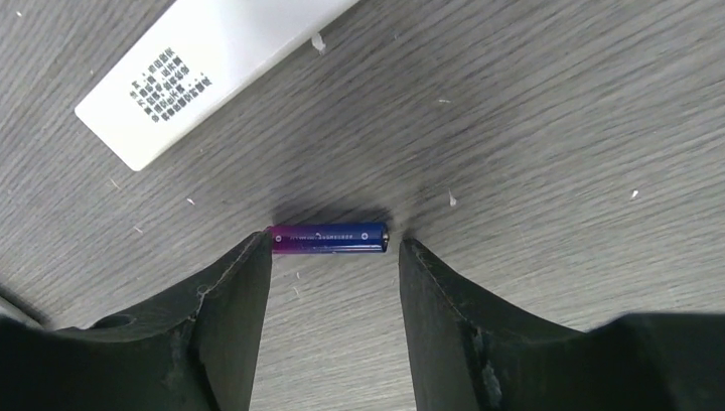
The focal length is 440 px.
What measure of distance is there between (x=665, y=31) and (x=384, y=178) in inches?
3.08

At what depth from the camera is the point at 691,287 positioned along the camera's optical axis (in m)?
0.138

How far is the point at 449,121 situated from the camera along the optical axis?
122mm

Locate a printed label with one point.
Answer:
[167,87]

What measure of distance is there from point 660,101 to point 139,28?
0.142m

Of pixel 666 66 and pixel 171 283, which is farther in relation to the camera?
pixel 171 283

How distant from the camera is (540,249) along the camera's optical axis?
0.463ft

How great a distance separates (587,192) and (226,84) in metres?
0.108

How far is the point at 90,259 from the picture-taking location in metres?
0.195

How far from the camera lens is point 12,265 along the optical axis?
0.213 meters

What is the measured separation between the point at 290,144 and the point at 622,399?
114mm

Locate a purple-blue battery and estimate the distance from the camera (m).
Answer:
(327, 237), 0.148 m

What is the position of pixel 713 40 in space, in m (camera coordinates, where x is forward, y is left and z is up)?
(0.099, -0.078, 0.037)

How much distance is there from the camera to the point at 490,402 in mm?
62

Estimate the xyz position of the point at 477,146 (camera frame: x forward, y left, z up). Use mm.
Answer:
(125, -33, 17)

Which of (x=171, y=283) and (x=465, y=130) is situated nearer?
(x=465, y=130)

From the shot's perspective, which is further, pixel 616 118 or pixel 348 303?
pixel 348 303

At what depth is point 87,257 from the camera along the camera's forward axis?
7.69 inches

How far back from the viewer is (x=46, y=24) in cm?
12.9
